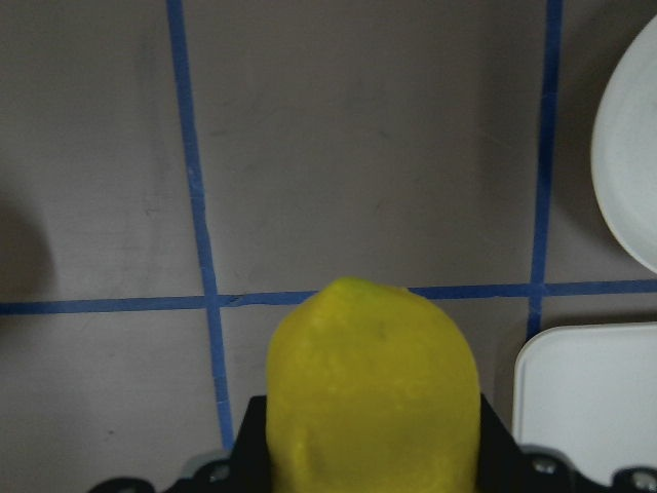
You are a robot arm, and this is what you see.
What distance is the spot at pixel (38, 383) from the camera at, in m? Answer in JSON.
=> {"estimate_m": 0.370}
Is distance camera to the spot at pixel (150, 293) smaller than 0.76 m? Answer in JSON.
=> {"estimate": true}
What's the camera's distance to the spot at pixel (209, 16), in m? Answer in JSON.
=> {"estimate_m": 0.298}
